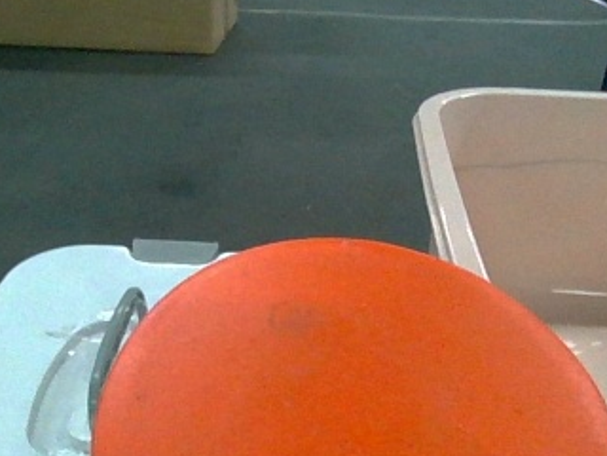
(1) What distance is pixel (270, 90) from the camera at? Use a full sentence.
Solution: In camera coordinates, pixel (270, 90) has a depth of 103.5cm.
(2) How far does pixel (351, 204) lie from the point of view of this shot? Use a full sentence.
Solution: From the lens, pixel (351, 204) is about 72.1cm away.
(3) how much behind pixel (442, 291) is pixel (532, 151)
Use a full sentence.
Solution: The range offset of pixel (532, 151) beyond pixel (442, 291) is 43.0cm.
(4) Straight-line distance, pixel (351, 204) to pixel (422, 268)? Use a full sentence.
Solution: Measured in 3D, the distance from pixel (351, 204) to pixel (422, 268) is 64.9cm.
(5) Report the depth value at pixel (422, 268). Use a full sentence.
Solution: The distance from the camera to pixel (422, 268) comes out to 7.4cm.
